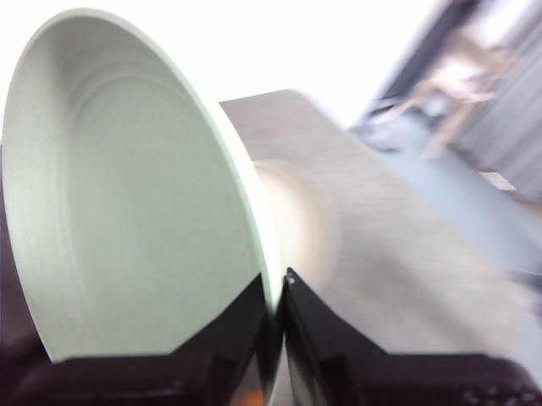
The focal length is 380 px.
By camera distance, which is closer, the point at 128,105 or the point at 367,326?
the point at 128,105

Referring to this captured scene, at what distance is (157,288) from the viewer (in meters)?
0.180

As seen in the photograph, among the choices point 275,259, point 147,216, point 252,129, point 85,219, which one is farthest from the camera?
point 252,129

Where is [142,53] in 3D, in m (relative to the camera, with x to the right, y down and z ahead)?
(-0.050, -0.056, 0.143)

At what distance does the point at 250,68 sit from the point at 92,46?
0.713 meters

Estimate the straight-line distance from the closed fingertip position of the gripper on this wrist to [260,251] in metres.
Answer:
0.031

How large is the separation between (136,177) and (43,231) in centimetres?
8.1

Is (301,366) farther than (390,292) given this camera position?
No

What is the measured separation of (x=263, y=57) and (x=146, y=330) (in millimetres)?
749

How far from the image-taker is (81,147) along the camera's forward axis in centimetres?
19.4

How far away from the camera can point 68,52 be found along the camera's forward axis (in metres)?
0.160

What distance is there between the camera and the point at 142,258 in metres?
0.184

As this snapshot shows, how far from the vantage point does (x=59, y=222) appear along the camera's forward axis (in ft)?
0.705

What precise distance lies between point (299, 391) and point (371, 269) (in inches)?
25.31

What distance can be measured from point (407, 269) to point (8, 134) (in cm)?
69.9

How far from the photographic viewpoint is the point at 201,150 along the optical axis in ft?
0.472

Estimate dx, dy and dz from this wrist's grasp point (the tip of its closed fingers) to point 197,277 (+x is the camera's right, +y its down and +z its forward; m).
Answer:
(-0.033, 0.004, 0.029)

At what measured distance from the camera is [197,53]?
2.298 feet

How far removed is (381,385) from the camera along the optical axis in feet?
0.171

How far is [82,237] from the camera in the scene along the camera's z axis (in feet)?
0.693

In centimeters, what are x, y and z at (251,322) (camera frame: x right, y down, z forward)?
(-0.6, 2.9, 9.3)

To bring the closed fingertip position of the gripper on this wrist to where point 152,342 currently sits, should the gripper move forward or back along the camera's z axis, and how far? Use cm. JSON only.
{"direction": "forward", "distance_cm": 5.2}

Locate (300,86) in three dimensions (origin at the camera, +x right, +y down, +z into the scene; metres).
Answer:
(0.060, -0.310, 1.017)

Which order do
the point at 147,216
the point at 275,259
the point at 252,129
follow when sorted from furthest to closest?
the point at 252,129 > the point at 147,216 > the point at 275,259

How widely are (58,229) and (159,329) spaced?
87 mm

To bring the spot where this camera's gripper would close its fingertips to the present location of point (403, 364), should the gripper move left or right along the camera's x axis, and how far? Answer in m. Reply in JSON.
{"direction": "right", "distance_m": 0.018}

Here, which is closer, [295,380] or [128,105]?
[295,380]
